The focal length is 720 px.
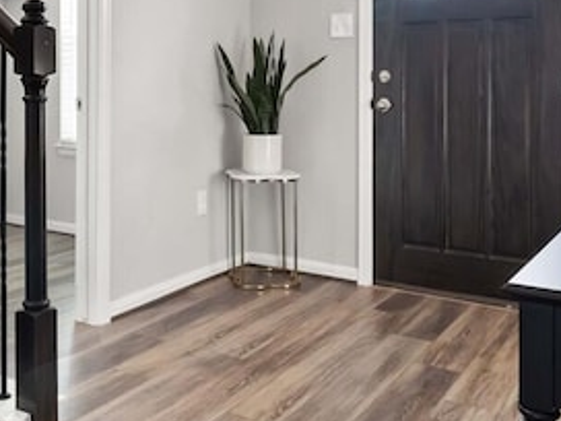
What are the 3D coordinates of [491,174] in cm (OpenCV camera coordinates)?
(95, -18, 335)

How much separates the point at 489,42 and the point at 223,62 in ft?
4.28

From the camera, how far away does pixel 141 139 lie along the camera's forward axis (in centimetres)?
323

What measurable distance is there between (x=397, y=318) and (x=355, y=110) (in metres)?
1.04

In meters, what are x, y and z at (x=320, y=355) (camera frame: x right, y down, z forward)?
(0.14, 0.53, 2.80)

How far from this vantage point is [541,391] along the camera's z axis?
1.07 m

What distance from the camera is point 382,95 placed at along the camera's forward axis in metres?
3.55

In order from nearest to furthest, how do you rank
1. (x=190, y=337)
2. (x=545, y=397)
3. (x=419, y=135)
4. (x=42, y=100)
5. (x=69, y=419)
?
1. (x=545, y=397)
2. (x=42, y=100)
3. (x=69, y=419)
4. (x=190, y=337)
5. (x=419, y=135)

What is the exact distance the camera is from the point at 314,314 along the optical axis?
10.7 ft

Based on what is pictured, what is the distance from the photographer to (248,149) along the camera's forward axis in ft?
11.7

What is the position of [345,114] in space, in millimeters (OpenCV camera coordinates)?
(327, -498, 3658)

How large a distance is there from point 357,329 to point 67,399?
124 centimetres

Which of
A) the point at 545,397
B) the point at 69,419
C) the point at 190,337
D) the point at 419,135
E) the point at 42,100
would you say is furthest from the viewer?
the point at 419,135

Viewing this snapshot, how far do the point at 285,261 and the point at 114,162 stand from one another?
1.19m

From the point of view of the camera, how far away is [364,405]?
242 centimetres

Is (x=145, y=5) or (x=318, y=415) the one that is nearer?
(x=318, y=415)

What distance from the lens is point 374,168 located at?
3639 millimetres

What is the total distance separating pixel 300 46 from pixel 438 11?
0.75m

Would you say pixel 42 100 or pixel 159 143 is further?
pixel 159 143

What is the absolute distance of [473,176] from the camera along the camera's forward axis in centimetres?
339

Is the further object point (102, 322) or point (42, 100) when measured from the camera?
point (102, 322)

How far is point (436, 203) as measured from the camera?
3.51m

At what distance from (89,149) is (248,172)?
881 mm
